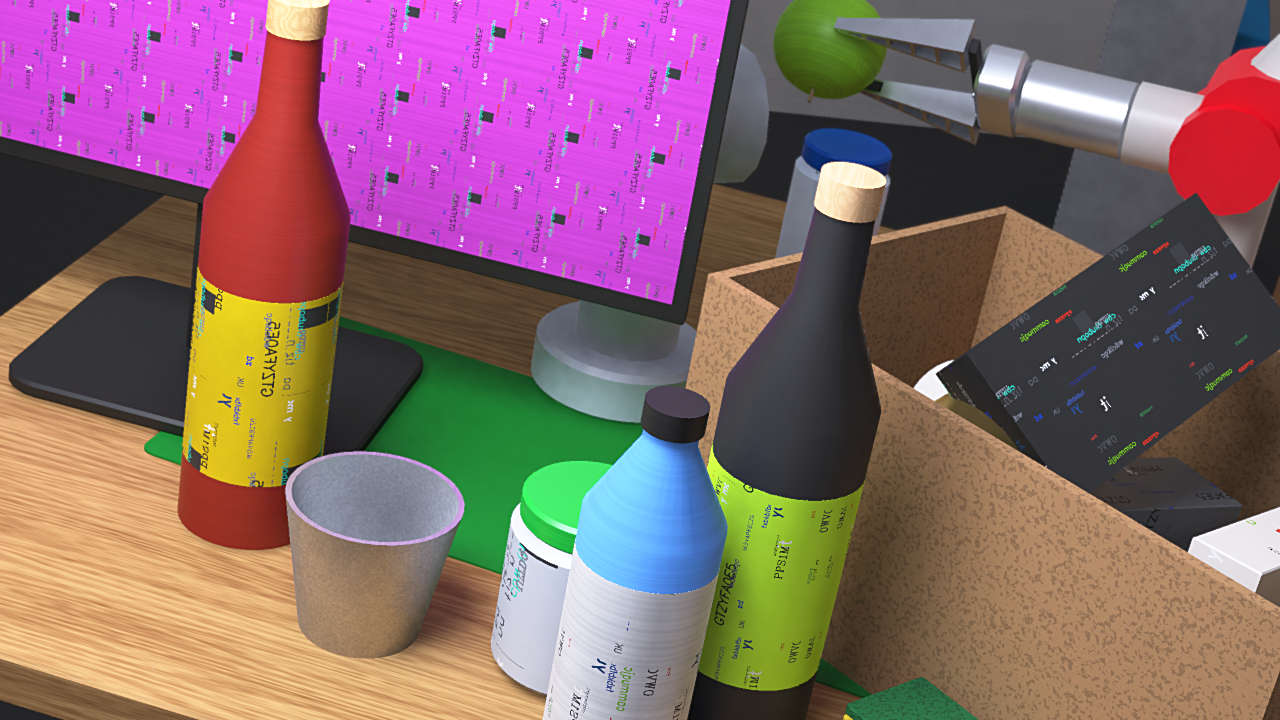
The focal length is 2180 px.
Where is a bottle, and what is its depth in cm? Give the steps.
Position in the image: (265, 301)
Opposite edges: (198, 267), (343, 280)
Span in pixels = √((343 − 198)² + (280 − 267)²) = 146 px
Real span ≈ 7.4 cm
Distance = focal length × real span / span in pixels = 2180 × 7.4 / 146 = 110.5 cm
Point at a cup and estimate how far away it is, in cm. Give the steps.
Position in the image: (365, 576)
Opposite edges: (370, 452), (389, 655)
Span in pixels = √((389 − 370)² + (655 − 452)²) = 204 px
Real span ≈ 10.8 cm
Distance = focal length × real span / span in pixels = 2180 × 10.8 / 204 = 115.4 cm
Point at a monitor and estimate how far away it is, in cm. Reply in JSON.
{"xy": [418, 149], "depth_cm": 125.3}
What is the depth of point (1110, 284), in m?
1.130
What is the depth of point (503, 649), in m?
1.110
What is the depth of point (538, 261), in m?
1.265
